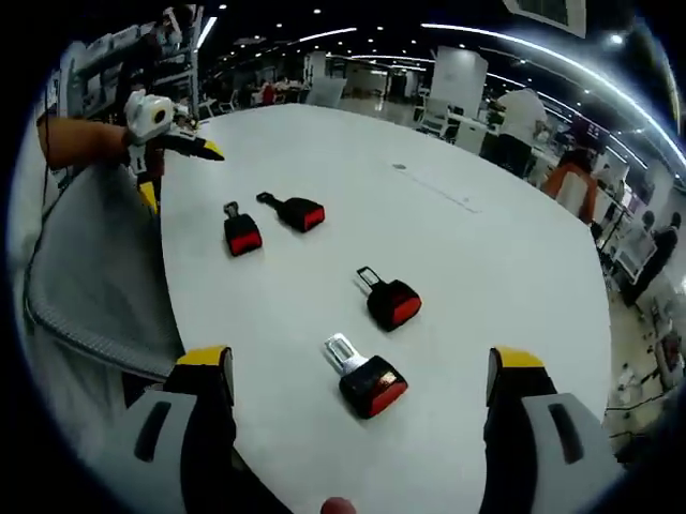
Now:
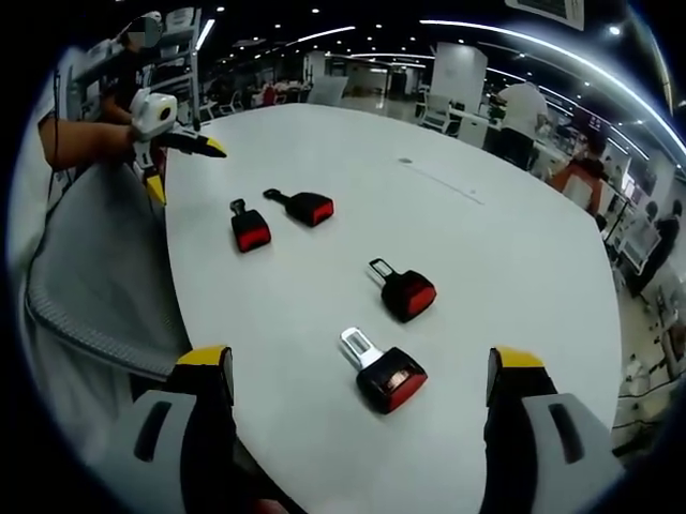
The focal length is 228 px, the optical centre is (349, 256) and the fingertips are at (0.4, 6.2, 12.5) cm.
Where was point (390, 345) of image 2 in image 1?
[373, 353]
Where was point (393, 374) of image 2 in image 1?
[375, 381]
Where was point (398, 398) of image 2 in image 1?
[378, 405]
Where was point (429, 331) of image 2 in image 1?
[413, 340]
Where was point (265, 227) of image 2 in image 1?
[256, 231]
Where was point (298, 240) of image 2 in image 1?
[289, 245]
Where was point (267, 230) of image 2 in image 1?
[258, 235]
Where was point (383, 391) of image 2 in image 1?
[364, 397]
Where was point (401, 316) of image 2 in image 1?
[385, 325]
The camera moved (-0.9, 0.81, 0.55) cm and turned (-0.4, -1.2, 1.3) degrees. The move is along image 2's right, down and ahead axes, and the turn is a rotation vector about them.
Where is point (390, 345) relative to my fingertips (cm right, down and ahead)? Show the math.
In image 1: (373, 353)
Lens distortion: small
Corrected for the turn = (373, 353) rotated by (0.4, 1.2, -1.3) degrees = (380, 351)
Disparity in x = 380 − 390 = -10 px
Pixels from centre = 380 − 349 = 31 px
Depth = (focal length × move right − pixels from centre × move ahead) ÷ disparity = (228 × (-0.9) − 31 × 0.55) ÷ (-10) = (-205.2 − 17.05) ÷ (-10) = -222.25 ÷ (-10) = 22.2 cm
Right of the camera ≈ 4.3 cm
Down from the camera ≈ 9.2 cm
From the fingertips = (right, down, depth) − fingertips = (4.3, 9.2, 22.2) − (0.4, 6.2, 12.5) = (3.9, 3.0, 9.7) cm
Would the fingertips close on that exact spot? no
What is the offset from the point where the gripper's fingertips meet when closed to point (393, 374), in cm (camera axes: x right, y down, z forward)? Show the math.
In image 1: (375, 381)
Lens distortion: too large to triangulate
Depth by eye ≈ 17.9 cm
Right of the camera ≈ 3.9 cm
Down from the camera ≈ 10.4 cm
From the fingertips = (right, down, depth) − fingertips = (3.9, 10.4, 17.9) − (0.4, 6.2, 12.5) = (3.5, 4.2, 5.4) cm
Would the fingertips close on that exact spot? no
